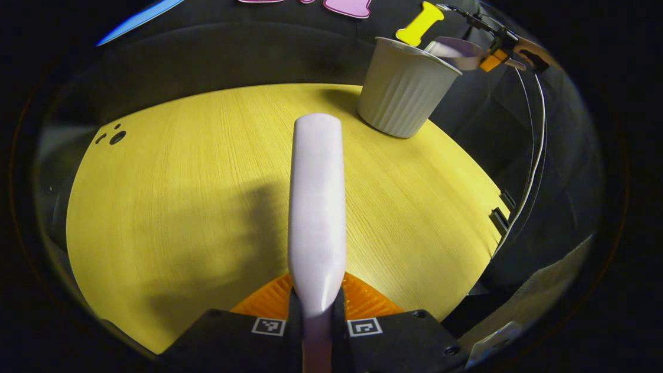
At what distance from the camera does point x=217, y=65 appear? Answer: Depth: 29.5 cm.
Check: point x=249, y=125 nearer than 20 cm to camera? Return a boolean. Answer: false
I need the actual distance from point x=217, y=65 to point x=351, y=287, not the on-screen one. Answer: It comes to 51.9 cm.
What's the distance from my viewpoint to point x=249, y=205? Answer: 22.0 cm from the camera.
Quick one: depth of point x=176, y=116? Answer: I'd estimate 28.0 cm.
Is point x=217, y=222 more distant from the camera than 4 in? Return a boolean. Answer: true
